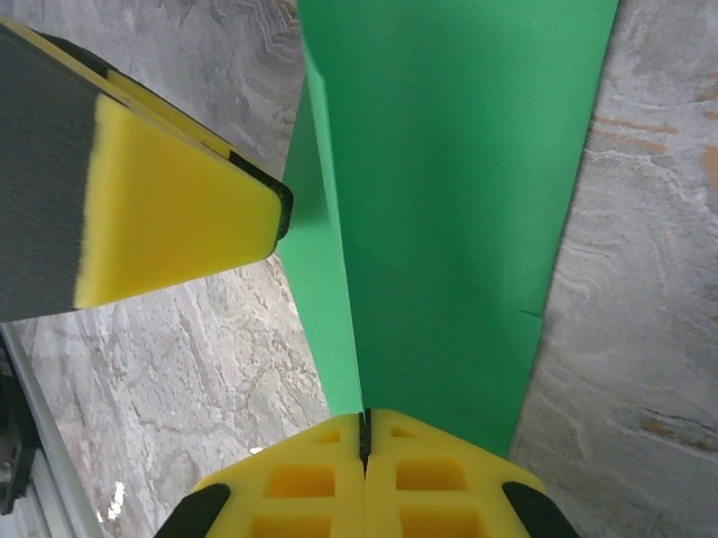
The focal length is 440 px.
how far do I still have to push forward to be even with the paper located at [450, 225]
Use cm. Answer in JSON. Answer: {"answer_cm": 2.8}
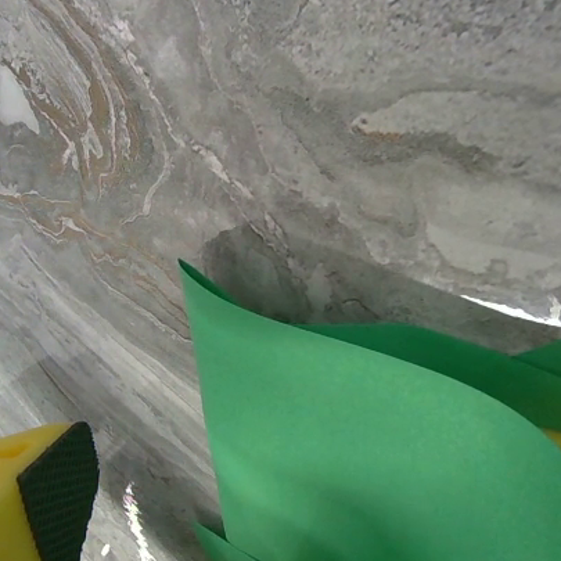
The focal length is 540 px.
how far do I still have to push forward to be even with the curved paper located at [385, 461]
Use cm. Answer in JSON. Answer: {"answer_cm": 0.7}
